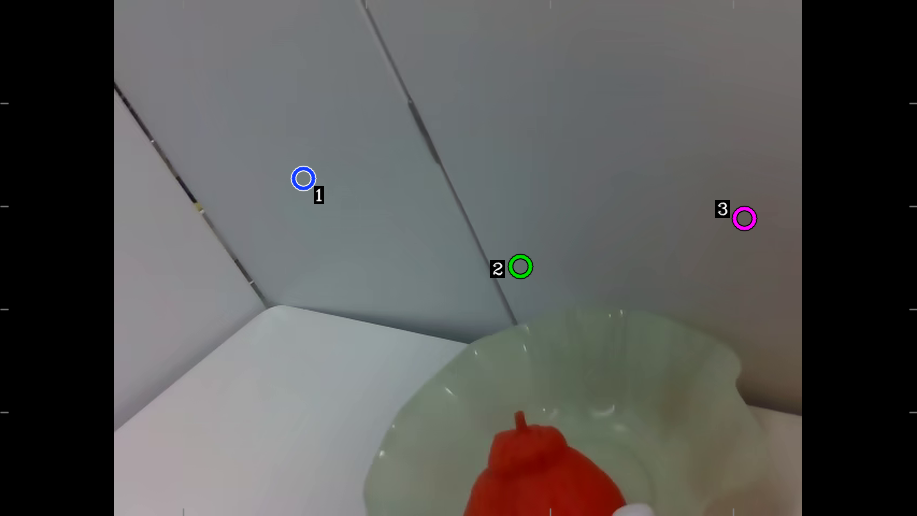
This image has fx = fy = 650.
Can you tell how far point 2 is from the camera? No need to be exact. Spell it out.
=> forty-six centimetres
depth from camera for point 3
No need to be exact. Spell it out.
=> thirty-two centimetres
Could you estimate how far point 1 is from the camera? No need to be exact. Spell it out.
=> fifty-seven centimetres
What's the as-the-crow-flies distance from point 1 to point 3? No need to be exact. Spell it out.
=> thirty-seven centimetres
